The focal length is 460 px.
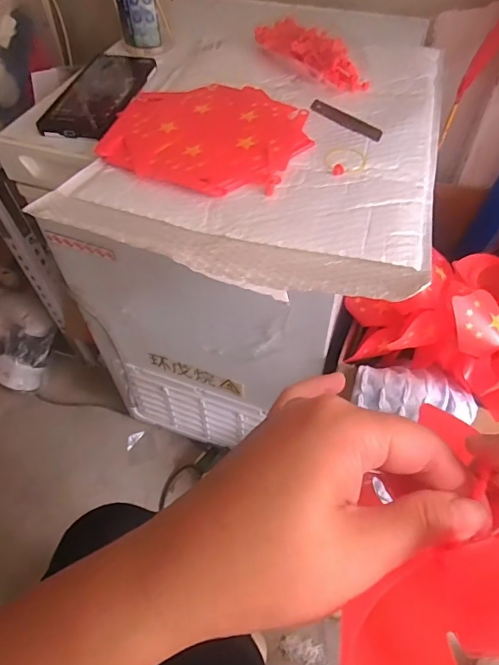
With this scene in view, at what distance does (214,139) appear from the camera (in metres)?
0.441

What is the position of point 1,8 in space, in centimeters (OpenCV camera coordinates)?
(-36.5, -47.7, 68.4)

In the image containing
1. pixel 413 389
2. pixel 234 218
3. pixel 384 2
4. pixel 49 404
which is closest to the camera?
pixel 234 218

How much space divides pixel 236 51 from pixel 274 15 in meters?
0.151

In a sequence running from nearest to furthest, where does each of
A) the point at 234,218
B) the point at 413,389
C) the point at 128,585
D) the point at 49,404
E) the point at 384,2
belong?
the point at 128,585 < the point at 234,218 < the point at 413,389 < the point at 384,2 < the point at 49,404

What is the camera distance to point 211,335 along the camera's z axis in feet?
2.038

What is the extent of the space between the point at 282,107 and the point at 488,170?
404 millimetres

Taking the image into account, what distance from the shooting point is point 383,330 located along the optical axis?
0.557m

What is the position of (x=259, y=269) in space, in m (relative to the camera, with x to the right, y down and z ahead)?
(0.007, -0.046, 0.343)

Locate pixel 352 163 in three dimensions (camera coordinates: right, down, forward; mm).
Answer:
(95, -156, 427)

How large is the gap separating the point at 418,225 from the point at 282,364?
0.285 m

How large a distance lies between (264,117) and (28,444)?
793 millimetres

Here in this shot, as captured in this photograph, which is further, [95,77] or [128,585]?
[95,77]

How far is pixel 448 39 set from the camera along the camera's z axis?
668 mm

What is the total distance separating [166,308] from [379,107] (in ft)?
1.133

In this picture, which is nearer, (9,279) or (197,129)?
(197,129)

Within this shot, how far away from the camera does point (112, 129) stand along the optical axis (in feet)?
1.498

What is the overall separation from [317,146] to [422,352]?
28.0 cm

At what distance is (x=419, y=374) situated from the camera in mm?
532

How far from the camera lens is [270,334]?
1.854 feet

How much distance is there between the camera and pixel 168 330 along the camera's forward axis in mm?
658

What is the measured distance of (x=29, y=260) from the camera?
806mm

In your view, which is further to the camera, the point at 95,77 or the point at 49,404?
the point at 49,404
